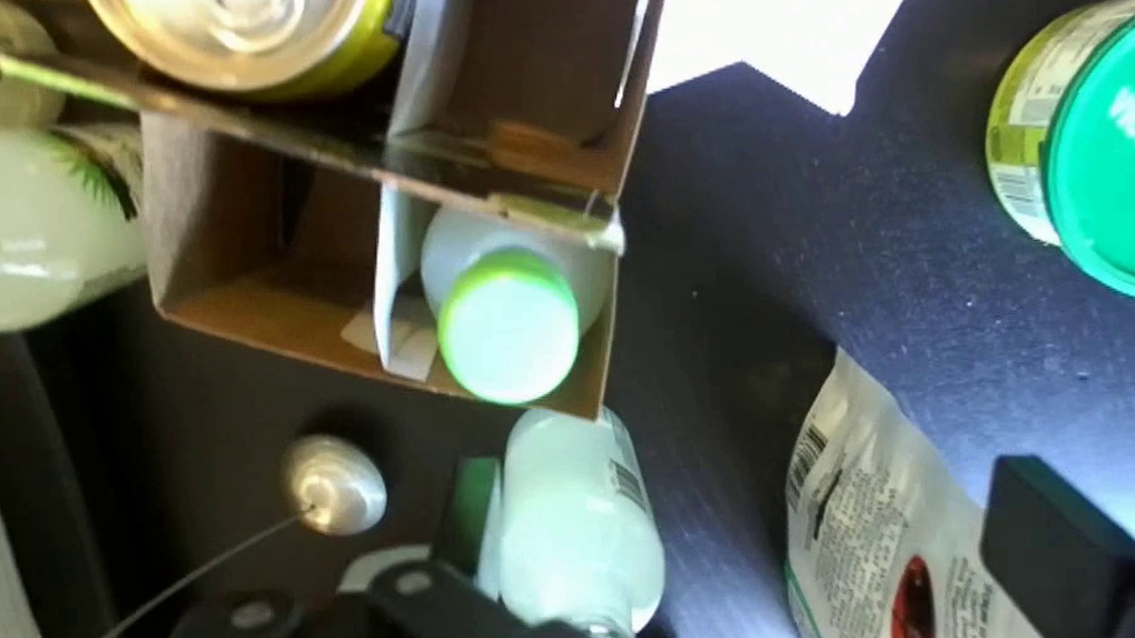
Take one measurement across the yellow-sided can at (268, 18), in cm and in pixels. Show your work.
Real size ≈ 5.3 cm
Edges: (100, 18), (388, 18)
Size in the image = 388 - 100 = 288 px
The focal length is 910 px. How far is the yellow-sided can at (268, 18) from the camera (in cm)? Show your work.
Depth = focal length * real size / size in the image = 910 * 5.3 / 288 = 16.7 cm
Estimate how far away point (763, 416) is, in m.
0.35
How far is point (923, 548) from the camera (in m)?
0.23
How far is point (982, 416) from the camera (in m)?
0.36
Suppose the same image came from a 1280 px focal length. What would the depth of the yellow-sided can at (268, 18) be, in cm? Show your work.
Depth = focal length * real size / size in the image = 1280 * 5.3 / 288 = 23.6 cm
